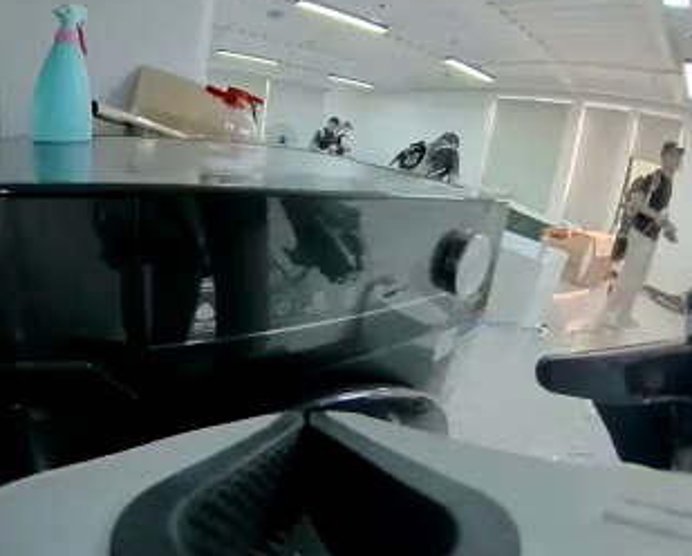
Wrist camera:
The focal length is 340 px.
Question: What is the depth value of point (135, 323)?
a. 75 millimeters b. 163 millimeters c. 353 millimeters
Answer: b

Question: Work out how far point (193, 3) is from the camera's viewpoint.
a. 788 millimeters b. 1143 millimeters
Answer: b

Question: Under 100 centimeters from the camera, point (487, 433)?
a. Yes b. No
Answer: b

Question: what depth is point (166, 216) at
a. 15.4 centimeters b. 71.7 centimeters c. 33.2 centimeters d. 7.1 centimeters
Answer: a

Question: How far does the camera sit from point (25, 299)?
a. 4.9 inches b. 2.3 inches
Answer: a

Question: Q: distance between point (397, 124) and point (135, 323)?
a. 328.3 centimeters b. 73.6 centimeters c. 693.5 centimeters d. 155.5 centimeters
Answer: c

